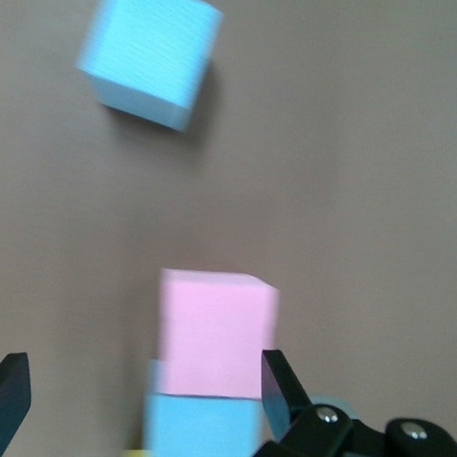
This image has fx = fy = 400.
- Is the pink block at (220,315) positioned to the left or right of the gripper in this frame?
- right
- Is the pink block at (220,315) beyond where the jaws end up after a 0.069 m advance along their pointing direction?
- no
- Figure out the distance from the fingertips to the blue block at (147,49). (in meters)
- 0.158 m
